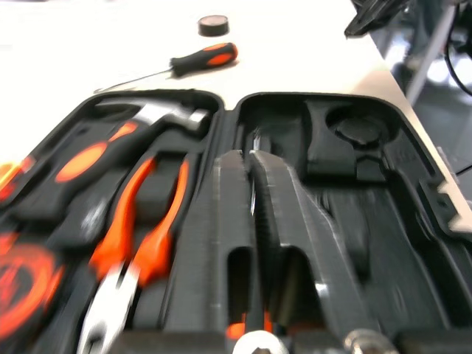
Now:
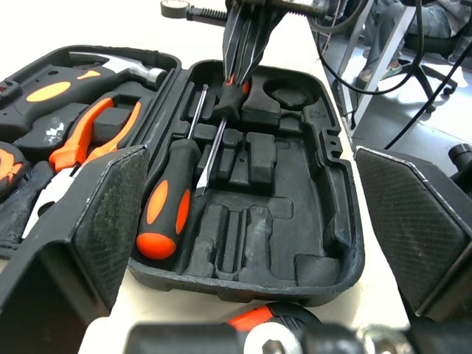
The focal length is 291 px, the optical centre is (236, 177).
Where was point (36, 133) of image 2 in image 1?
[71, 225]
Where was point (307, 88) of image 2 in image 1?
[377, 115]
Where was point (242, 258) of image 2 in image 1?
out of view
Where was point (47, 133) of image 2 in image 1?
[84, 222]
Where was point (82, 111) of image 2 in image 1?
[120, 184]
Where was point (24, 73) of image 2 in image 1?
[56, 139]
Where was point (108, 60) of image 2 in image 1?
[140, 107]
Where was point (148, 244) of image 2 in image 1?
out of view
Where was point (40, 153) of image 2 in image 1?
[76, 249]
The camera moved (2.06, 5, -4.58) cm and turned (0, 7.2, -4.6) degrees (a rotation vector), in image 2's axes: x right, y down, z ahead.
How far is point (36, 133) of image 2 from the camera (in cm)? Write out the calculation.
Match in image 1: (71, 225)
Lens distortion: small
With the camera's turn undone = (71, 225) rotated by (0, -7.2, 4.6) degrees = (15, 213)
Parallax in y = 213 − 133 = 80 px
Pixels from centre = 213 − 177 = 36 px
Depth = (focal length × move down − pixels from centre × move ahead) ÷ parallax = (291 × 5 − 36 × (-4.58)) ÷ 80 = (1455 − (-164.88)) ÷ 80 = 1619.88 ÷ 80 = 20.2 cm
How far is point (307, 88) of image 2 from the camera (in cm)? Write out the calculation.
Match in image 1: (377, 115)
Lens distortion: small
With the camera's turn undone = (377, 115) rotated by (0, -7.2, 4.6) degrees = (338, 128)
Parallax in y = 128 − 88 = 40 px
Pixels from centre = 128 − 177 = -49 px
Depth = (focal length × move down − pixels from centre × move ahead) ÷ parallax = (291 × 5 − (-49) × (-4.58)) ÷ 40 = (1455 − 224.42) ÷ 40 = 1230.58 ÷ 40 = 30.8 cm
